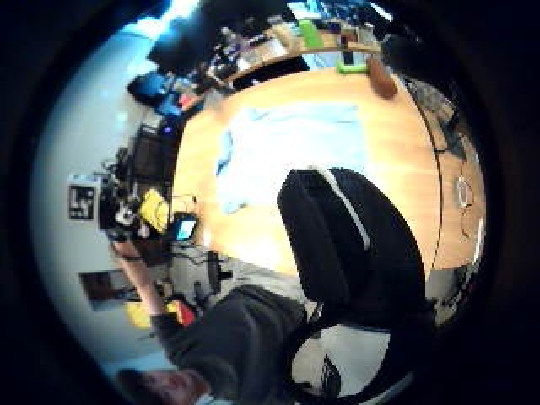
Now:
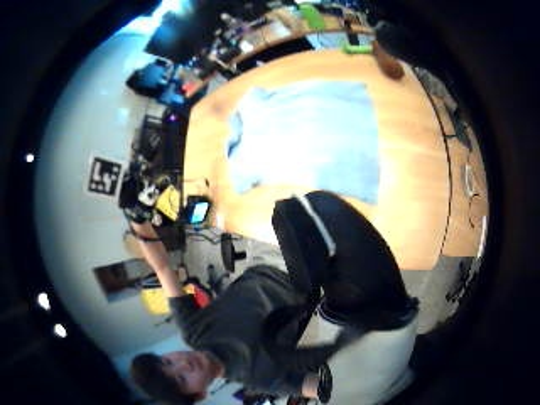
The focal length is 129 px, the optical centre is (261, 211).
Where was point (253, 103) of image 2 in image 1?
[245, 123]
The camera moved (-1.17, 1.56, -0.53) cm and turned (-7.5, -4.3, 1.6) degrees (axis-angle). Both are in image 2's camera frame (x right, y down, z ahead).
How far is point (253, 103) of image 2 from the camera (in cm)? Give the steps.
In image 1: (245, 123)
Lens distortion: too large to triangulate
Estimated depth ≈ 40.0 cm
